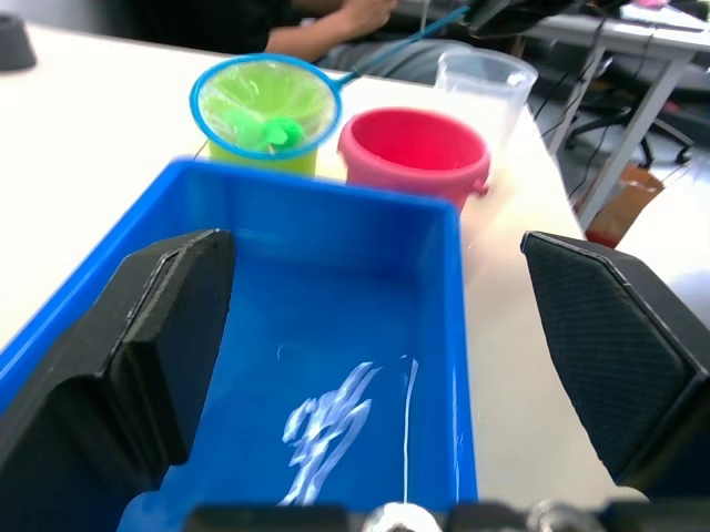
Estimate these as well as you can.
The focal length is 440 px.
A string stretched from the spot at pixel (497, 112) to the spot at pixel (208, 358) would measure 17 inches.
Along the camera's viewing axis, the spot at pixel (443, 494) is 6 inches out.
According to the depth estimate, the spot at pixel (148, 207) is 10 inches from the camera.
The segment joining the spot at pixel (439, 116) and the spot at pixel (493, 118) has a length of 4 inches.
